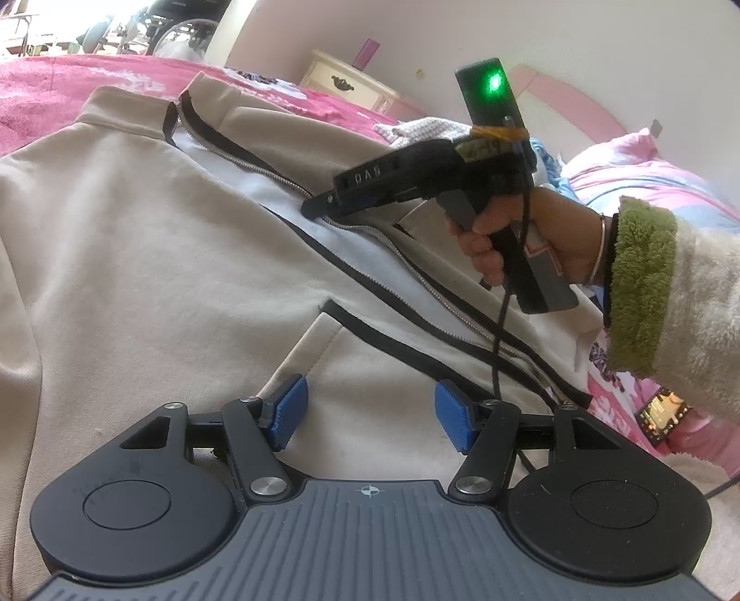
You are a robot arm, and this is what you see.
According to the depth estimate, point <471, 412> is 98 mm from the camera.
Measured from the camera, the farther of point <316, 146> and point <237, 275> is point <316, 146>.
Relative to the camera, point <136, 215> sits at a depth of 165 mm.
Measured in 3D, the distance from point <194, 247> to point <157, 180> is 72 mm.
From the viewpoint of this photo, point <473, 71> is 171 mm away.
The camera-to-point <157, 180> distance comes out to 192 mm.
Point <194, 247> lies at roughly 177 mm from the camera.
